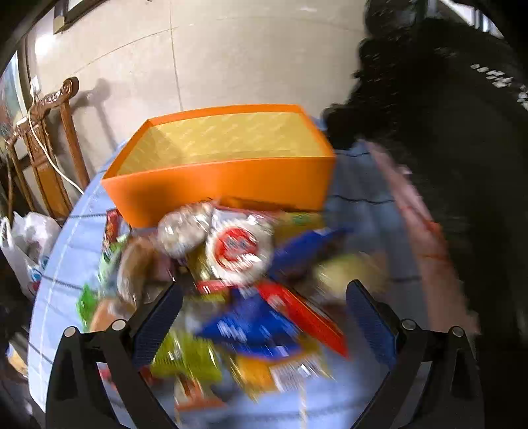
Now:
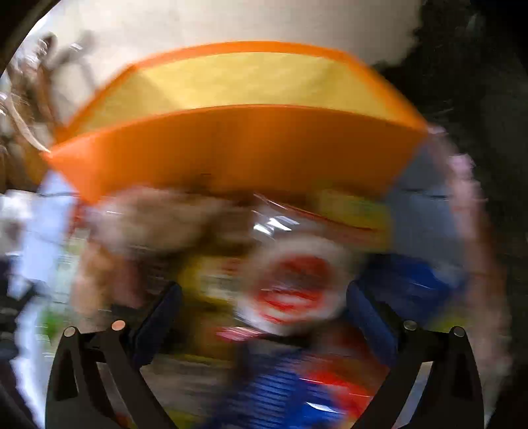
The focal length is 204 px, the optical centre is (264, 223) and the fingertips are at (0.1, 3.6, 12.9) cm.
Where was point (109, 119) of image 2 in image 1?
[137, 160]
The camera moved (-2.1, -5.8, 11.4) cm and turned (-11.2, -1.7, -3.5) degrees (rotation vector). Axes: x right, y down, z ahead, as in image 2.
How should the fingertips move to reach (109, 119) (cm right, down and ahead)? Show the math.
In image 1: (137, 160)
Lens distortion: too large to triangulate
Depth ~ 17.9 cm
Right of the camera ~ -20.0 cm
Down from the camera ~ -13.5 cm
From the fingertips = (right, down, depth) - fingertips = (-20.0, -13.5, 17.9) - (0.1, 3.6, 12.9) = (-20.1, -17.1, 5.0) cm
Between the fingers? no
